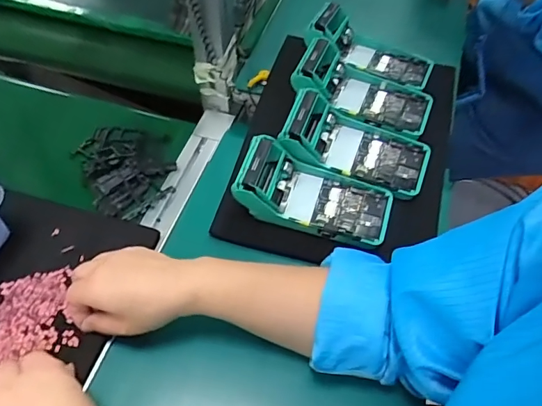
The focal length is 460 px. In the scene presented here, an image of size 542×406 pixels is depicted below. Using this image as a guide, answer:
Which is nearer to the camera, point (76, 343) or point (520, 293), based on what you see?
point (520, 293)

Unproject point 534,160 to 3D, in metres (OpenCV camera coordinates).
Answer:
(0.448, -0.071, 0.774)

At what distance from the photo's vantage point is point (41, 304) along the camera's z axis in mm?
458

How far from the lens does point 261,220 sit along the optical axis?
20.31 inches

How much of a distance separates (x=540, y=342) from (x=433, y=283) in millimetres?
82

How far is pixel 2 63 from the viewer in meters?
0.750

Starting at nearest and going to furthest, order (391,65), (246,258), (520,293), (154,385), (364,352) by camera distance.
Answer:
(520,293) → (364,352) → (154,385) → (246,258) → (391,65)

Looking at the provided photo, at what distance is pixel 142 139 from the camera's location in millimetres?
583

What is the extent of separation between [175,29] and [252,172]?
32.7 centimetres

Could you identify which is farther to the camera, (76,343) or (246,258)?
(246,258)

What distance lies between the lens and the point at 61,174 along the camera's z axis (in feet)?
3.225

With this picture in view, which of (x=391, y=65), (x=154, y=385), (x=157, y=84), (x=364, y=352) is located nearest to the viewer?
(x=364, y=352)

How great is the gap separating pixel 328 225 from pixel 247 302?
14.0 centimetres

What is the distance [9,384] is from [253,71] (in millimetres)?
485

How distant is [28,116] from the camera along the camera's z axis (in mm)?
857

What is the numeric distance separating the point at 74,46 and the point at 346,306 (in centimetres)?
58.5

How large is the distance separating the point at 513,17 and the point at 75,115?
75.7cm

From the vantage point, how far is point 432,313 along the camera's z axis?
13.24 inches

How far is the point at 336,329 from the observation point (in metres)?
0.383

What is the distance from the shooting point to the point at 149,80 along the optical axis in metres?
0.692

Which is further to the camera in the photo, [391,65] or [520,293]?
[391,65]

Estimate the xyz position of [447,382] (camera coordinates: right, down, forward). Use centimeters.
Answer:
(14.3, 14.5, 36.9)

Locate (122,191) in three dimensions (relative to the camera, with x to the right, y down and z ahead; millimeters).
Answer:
(-177, -14, 545)
